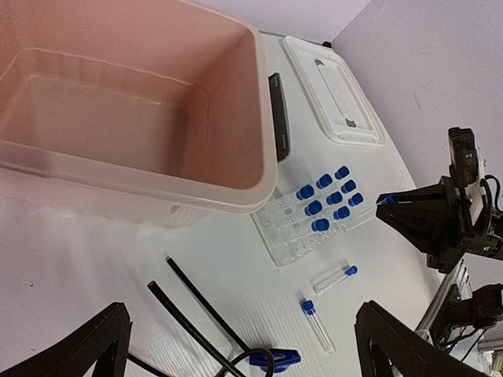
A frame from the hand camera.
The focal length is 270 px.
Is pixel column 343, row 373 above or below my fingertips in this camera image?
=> below
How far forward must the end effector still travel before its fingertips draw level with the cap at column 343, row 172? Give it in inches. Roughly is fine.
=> about 9 inches
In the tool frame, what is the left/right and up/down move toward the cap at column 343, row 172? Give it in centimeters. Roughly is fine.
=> right 12 centimeters / down 3 centimeters
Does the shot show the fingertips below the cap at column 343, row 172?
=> yes
